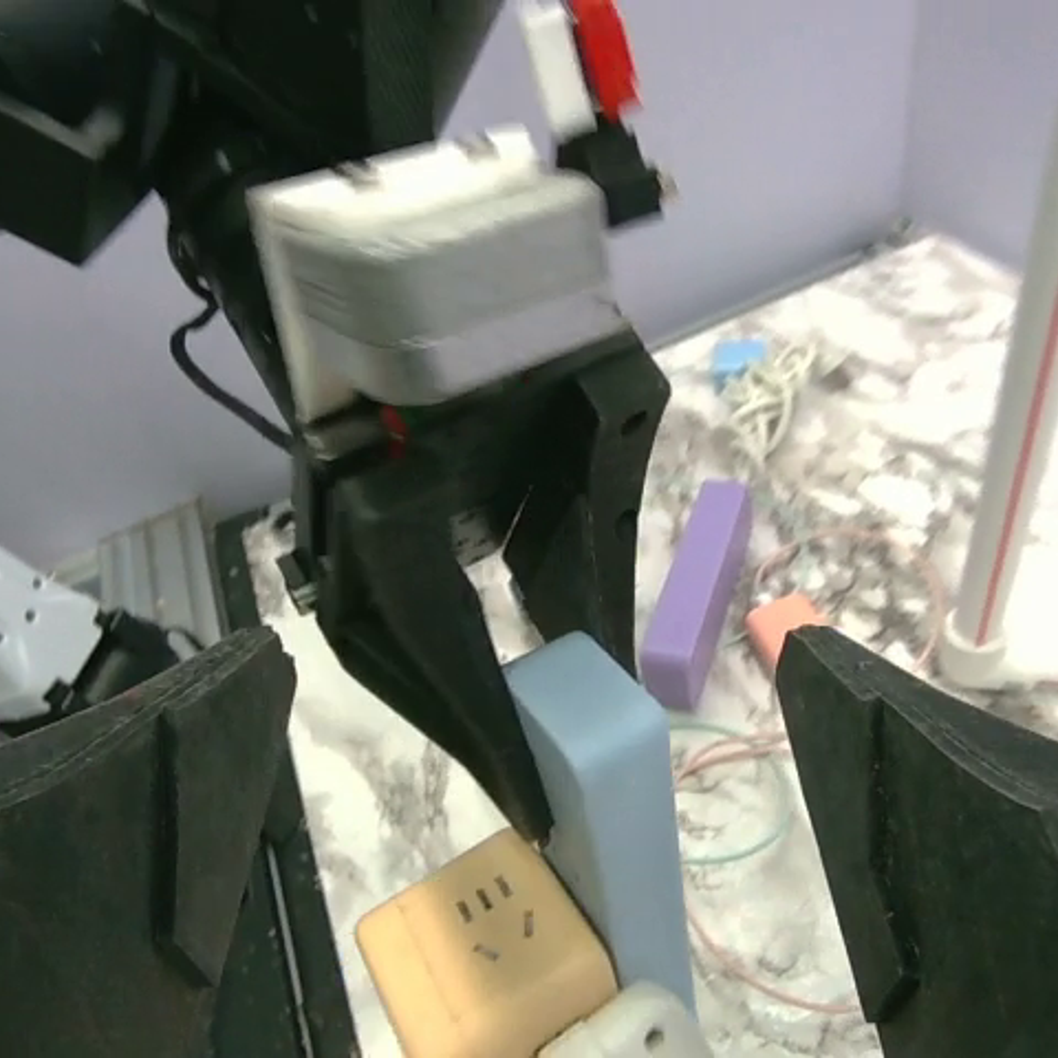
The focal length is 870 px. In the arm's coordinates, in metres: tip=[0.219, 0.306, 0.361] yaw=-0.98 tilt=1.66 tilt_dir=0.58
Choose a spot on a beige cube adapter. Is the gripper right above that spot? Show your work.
Beige cube adapter: pixel (483, 957)
Spot straight below the gripper: (618, 896)
Error right in the picture: about -0.041 m
Error up in the picture: about -0.007 m
Picture right, in the arm's axes = (cos(yaw), sin(yaw)) = (cos(-0.98), sin(-0.98)) = (0.557, -0.830)
Picture up, in the arm's axes = (-sin(yaw), cos(yaw)) = (0.830, 0.557)
Move = error right * picture right + error up * picture up = -0.041 * (0.557, -0.830) + (-0.007) * (0.830, 0.557) = (-0.029, 0.030) m
New position = tip + move = (0.219, 0.306) + (-0.029, 0.030) = (0.190, 0.336) m
Distance to move = sqrt((-0.029)^2 + 0.030^2) = 0.042 m
Lined up (within 0.02 m)? 0.042 >= 0.02, so no
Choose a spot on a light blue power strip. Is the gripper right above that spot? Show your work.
Light blue power strip: pixel (596, 728)
Spot straight below the gripper: (618, 896)
Error right in the picture: about 0.002 m
Error up in the picture: about 0.019 m
Picture right, in the arm's axes = (cos(yaw), sin(yaw)) = (cos(-0.98), sin(-0.98)) = (0.557, -0.830)
Picture up, in the arm's axes = (-sin(yaw), cos(yaw)) = (0.830, 0.557)
Move = error right * picture right + error up * picture up = 0.002 * (0.557, -0.830) + 0.019 * (0.830, 0.557) = (0.017, 0.009) m
New position = tip + move = (0.219, 0.306) + (0.017, 0.009) = (0.236, 0.315) m
Distance to move = sqrt(0.017^2 + 0.009^2) = 0.019 m
Lined up (within 0.02 m)? 0.019 < 0.02, so yes
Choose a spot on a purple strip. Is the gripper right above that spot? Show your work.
Purple strip: pixel (688, 618)
Spot straight below the gripper: (618, 896)
Error right in the picture: about 0.028 m
Error up in the picture: about 0.239 m
Picture right, in the arm's axes = (cos(yaw), sin(yaw)) = (cos(-0.98), sin(-0.98)) = (0.557, -0.830)
Picture up, in the arm's axes = (-sin(yaw), cos(yaw)) = (0.830, 0.557)
Move = error right * picture right + error up * picture up = 0.028 * (0.557, -0.830) + 0.239 * (0.830, 0.557) = (0.214, 0.110) m
New position = tip + move = (0.219, 0.306) + (0.214, 0.110) = (0.433, 0.416) m
Distance to move = sqrt(0.214^2 + 0.110^2) = 0.241 m
Lined up (within 0.02 m)? 0.241 >= 0.02, so no
